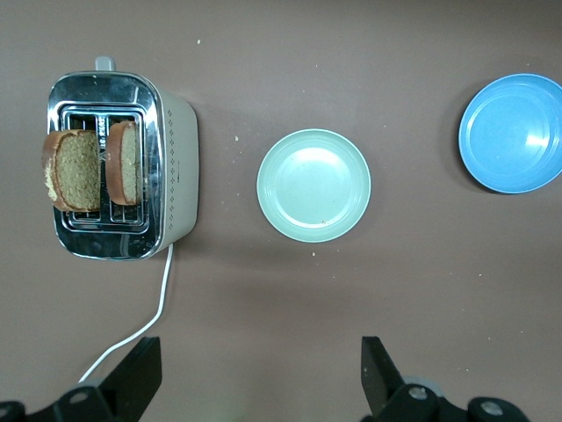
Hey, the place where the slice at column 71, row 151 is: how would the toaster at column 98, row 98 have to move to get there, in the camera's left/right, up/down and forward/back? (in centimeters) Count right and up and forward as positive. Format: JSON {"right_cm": -2.9, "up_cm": -6.9, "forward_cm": -0.8}
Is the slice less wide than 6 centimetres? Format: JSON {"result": false}
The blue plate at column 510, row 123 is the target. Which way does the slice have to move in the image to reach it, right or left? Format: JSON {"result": "right"}
